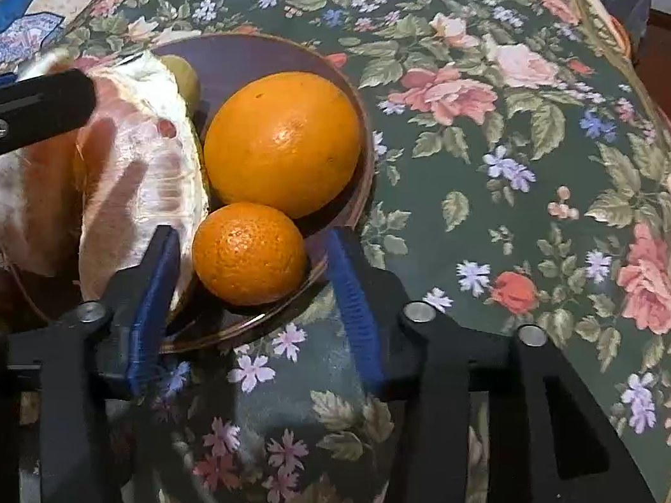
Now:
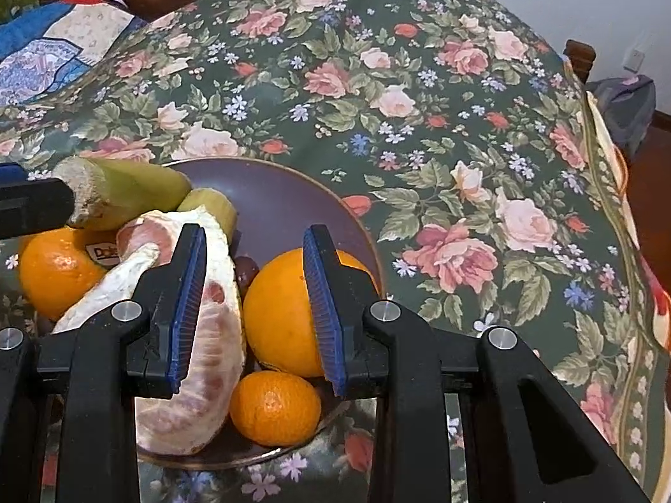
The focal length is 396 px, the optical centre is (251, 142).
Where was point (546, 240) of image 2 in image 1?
[549, 79]
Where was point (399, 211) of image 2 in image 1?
[378, 59]
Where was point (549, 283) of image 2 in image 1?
[561, 113]
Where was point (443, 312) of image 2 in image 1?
[444, 146]
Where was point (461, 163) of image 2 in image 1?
[440, 14]
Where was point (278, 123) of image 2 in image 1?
[248, 13]
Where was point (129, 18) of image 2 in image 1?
out of view
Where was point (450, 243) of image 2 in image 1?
[440, 84]
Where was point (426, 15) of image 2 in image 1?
out of view
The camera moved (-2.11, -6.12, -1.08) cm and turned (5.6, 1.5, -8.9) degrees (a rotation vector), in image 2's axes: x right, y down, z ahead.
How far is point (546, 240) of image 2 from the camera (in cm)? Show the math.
Same point in image 1: (549, 79)
Lens distortion: too large to triangulate
Depth by eye ≈ 21.7 cm
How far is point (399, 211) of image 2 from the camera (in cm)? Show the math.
Same point in image 1: (378, 59)
Lens distortion: too large to triangulate
Depth by eye ≈ 24.3 cm
